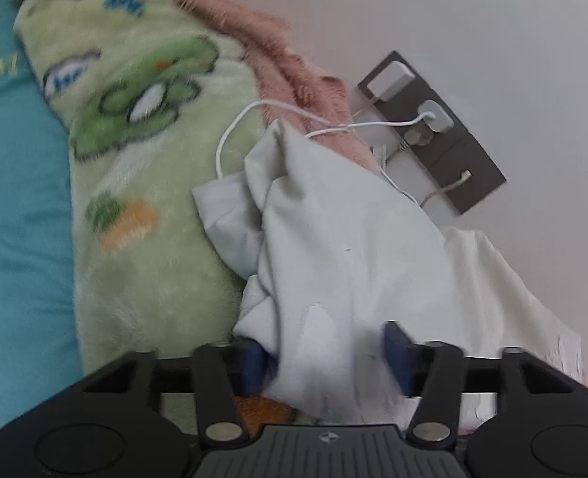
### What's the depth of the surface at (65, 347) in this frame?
22.4 centimeters

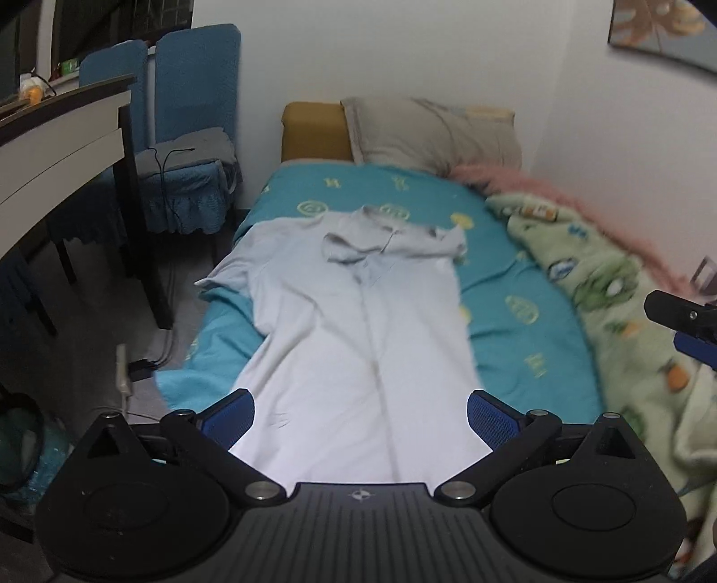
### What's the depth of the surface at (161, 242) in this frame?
118.3 centimeters

